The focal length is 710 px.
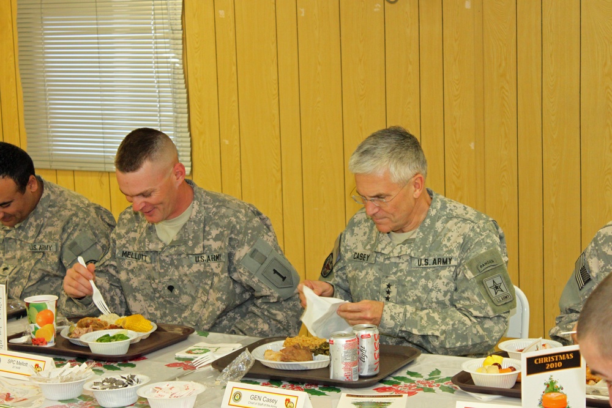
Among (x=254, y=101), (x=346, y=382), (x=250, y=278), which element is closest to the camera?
(x=346, y=382)

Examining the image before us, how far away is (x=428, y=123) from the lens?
4055 mm

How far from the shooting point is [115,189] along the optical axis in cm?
495

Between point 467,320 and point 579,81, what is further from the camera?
point 579,81

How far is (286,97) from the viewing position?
4391 millimetres

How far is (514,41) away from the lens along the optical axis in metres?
3.86

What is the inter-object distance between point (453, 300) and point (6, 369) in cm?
159

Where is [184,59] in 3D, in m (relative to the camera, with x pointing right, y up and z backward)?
(-0.80, 0.95, -4.63)

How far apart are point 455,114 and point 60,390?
8.81 feet

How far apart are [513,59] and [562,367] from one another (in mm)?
2550

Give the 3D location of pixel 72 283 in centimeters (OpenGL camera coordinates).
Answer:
(-97, -33, -293)

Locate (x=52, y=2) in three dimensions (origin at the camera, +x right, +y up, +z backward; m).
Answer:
(-1.77, 1.40, -4.93)

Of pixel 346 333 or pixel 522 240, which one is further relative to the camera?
pixel 522 240

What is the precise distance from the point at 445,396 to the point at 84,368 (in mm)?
1082

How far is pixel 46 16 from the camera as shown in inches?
195

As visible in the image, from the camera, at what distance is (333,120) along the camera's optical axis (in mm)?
4285

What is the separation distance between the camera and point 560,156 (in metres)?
3.84

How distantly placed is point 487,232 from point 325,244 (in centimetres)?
185

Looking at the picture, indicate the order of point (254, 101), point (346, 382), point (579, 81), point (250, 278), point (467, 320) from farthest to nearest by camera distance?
point (254, 101) → point (579, 81) → point (250, 278) → point (467, 320) → point (346, 382)

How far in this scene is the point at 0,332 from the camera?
2496 millimetres

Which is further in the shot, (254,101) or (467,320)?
(254,101)

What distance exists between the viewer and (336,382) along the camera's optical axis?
2.03m

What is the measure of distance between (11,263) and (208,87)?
165cm
